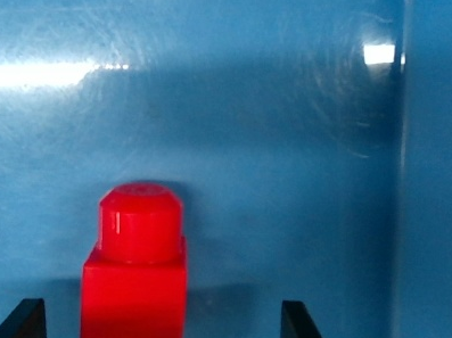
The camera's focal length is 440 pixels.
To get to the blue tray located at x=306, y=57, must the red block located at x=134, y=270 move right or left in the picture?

right

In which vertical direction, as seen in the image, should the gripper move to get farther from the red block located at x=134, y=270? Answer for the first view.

down

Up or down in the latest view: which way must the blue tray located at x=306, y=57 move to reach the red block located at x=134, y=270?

down

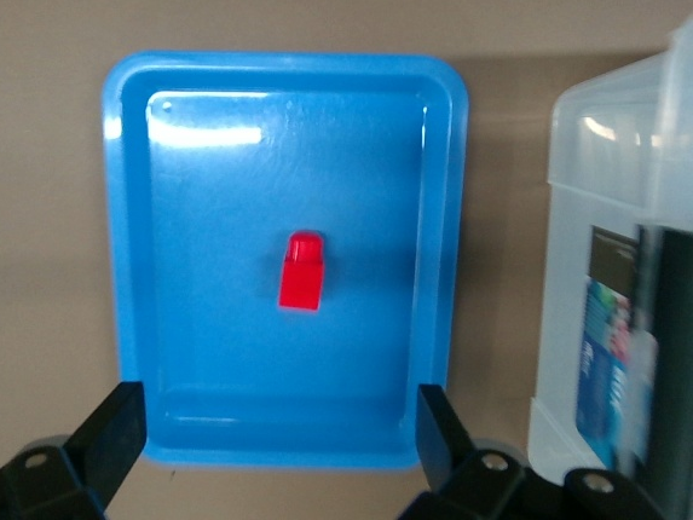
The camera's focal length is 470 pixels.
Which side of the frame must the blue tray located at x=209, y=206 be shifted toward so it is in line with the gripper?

right

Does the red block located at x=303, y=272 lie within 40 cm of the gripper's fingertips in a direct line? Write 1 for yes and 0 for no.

1

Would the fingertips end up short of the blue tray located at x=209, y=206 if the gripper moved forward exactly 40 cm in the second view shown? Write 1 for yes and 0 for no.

0

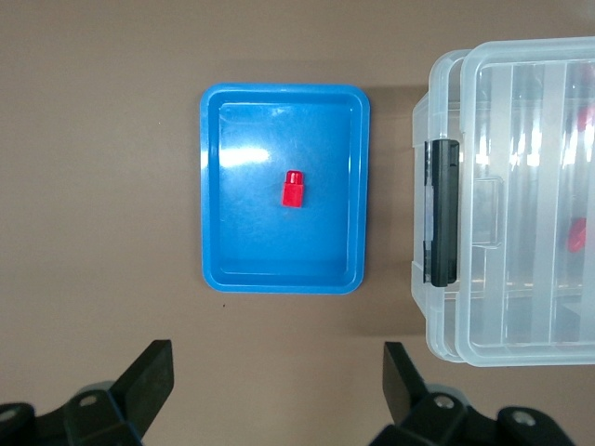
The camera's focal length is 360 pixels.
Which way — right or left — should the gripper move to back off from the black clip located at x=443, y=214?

left

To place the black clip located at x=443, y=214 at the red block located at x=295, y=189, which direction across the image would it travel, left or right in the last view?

left

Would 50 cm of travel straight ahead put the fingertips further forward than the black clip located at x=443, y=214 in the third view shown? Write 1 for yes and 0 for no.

1

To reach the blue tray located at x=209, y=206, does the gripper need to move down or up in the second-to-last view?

up

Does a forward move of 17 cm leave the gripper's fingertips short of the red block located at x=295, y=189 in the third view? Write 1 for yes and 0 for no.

1

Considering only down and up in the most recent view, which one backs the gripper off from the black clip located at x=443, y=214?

down

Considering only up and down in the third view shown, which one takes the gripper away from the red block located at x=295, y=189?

down

